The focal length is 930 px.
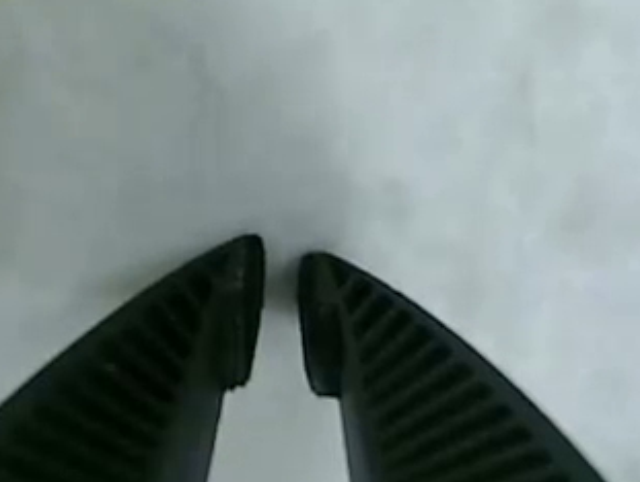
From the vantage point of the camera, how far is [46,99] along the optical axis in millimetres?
135

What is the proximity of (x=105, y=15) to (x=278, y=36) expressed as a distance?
2.5cm

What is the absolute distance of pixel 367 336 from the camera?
0.116 m

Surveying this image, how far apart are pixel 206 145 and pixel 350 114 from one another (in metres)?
0.022

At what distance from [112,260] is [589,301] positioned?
0.079 metres

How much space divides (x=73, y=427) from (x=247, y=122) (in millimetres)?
57

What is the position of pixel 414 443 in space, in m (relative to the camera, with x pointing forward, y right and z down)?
(0.099, 0.010, 0.021)

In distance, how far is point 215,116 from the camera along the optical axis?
138 millimetres

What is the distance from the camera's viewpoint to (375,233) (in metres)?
0.148

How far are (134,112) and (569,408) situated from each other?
0.090 meters

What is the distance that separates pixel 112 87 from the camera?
5.33 inches

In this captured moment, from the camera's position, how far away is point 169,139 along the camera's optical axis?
0.139m

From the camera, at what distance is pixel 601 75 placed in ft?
0.461

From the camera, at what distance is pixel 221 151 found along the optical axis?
141 millimetres

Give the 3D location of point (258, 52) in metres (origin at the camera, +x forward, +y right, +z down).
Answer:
(0.135, -0.009, -0.028)

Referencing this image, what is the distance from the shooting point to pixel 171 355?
0.370 ft

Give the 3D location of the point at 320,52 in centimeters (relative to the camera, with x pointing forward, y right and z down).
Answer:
(13.6, 0.0, -2.8)

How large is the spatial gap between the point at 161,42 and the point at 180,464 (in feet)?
0.204
